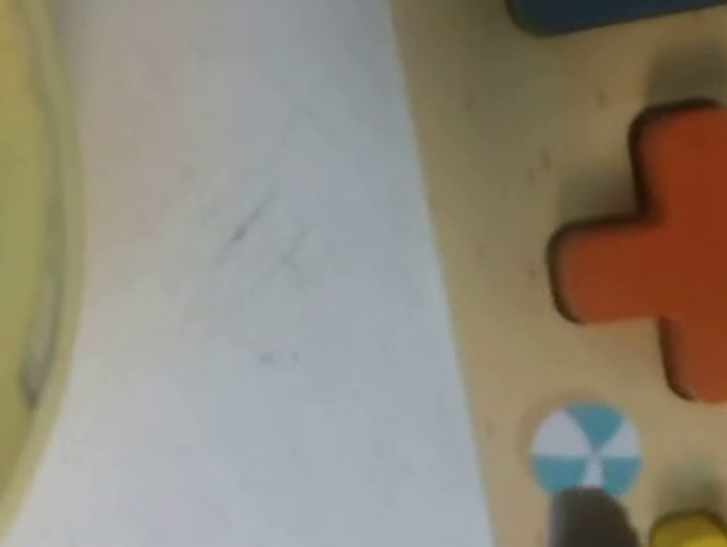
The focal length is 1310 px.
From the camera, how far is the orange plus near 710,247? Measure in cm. Approximately 14.8 centimeters.
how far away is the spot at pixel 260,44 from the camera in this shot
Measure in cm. Roughly 15.7 centimeters.
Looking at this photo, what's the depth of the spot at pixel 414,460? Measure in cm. Maybe 16.3 centimeters.
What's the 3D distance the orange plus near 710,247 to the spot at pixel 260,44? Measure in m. approx 0.057 meters
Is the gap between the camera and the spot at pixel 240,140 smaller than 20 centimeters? Yes
